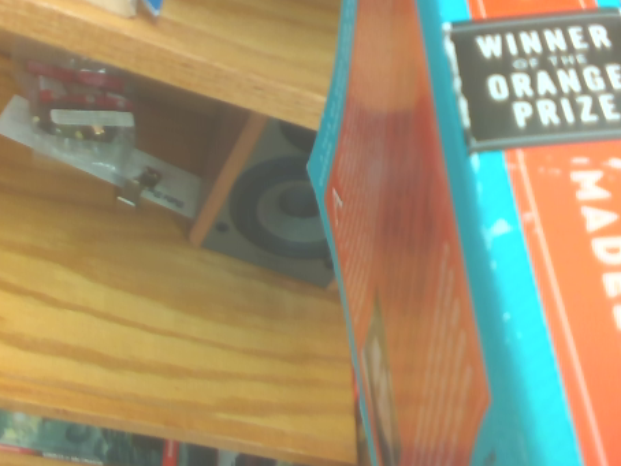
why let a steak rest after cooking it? Resting lets the juices settle back into the meat so less runs out when you cut it.
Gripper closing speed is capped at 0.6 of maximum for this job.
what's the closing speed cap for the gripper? 0.6 of maximum
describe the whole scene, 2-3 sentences An orange book with a bright blue edge and a black prize label fills the right side, very close to the camera. Behind it are light wooden shelves with visible grain, holding a boxy speaker and a clear bag with red and dark items inside. The view is tilted and a bit blurry.
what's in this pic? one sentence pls A close-up of an orange and blue book in front of wooden shelves that hold a speaker and a clear plastic bag of small items.
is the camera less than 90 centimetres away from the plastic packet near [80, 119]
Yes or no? Yes
